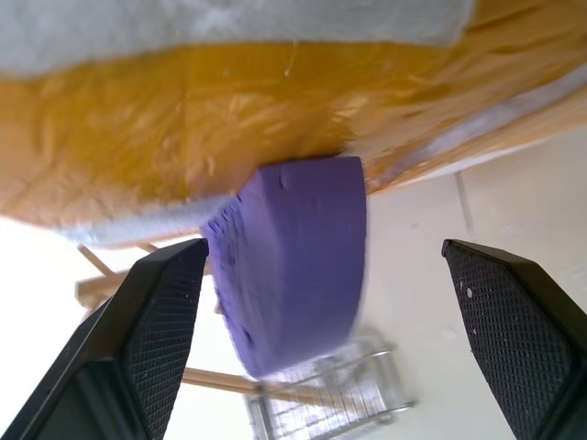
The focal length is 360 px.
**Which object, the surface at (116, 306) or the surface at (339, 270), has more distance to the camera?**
the surface at (339, 270)

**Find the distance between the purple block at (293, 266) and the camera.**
~83 mm

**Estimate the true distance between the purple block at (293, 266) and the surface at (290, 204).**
~14 mm

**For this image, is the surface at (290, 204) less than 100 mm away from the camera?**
yes

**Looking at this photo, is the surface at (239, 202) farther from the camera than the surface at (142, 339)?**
yes

